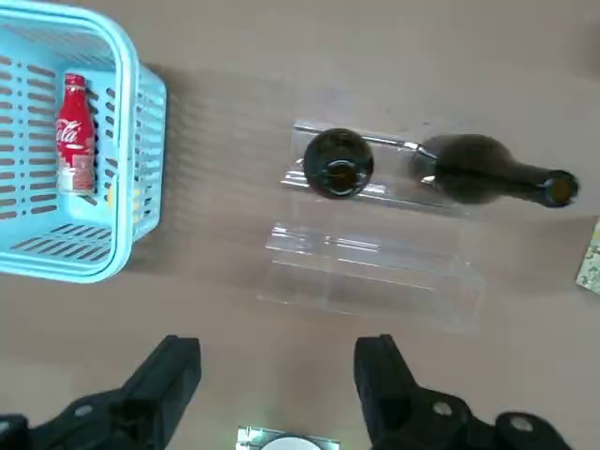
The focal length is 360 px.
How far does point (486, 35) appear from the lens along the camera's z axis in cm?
53.8

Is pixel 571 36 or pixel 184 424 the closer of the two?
pixel 571 36

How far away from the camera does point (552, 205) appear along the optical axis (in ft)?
0.893

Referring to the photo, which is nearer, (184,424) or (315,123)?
(315,123)

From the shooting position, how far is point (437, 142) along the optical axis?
1.690ft

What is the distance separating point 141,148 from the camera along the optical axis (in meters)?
0.502

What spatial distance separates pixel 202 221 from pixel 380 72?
0.375 meters

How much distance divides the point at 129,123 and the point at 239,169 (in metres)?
0.206

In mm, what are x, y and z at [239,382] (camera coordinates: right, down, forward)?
(-120, 289, 681)

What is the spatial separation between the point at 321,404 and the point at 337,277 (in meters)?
0.255

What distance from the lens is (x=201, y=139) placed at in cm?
59.2

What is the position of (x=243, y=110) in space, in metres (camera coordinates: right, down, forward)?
(-0.095, -0.190, 0.579)

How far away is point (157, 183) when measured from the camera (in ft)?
1.928

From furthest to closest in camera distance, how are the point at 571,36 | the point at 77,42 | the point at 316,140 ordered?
the point at 571,36 → the point at 77,42 → the point at 316,140

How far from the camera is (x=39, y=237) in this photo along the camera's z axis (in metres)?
0.540

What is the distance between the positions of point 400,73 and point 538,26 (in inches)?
8.21

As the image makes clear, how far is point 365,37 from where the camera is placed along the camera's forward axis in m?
0.547

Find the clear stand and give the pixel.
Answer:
[356, 246]

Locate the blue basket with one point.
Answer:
[141, 158]
